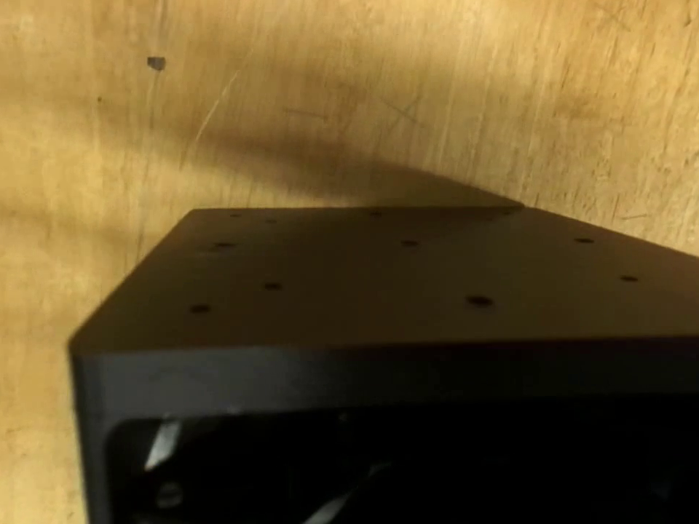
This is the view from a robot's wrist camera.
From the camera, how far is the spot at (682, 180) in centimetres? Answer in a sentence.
The z-distance from the camera to the spot at (682, 180) is 22.7 cm.
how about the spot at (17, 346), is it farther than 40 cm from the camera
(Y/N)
N
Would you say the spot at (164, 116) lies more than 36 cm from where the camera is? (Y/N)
N
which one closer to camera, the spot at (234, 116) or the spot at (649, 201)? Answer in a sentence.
In this photo, of the spot at (234, 116) and the spot at (649, 201), the one closer to the camera is the spot at (234, 116).
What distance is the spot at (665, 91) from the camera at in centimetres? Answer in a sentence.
From the lens, the spot at (665, 91) is about 21.6 cm away.
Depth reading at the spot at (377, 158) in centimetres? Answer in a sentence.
From where the picture was taken, the spot at (377, 158) is about 20.7 cm away.
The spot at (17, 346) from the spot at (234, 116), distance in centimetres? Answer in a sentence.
The direct distance between the spot at (17, 346) and the spot at (234, 116) works out to 12.4 cm.
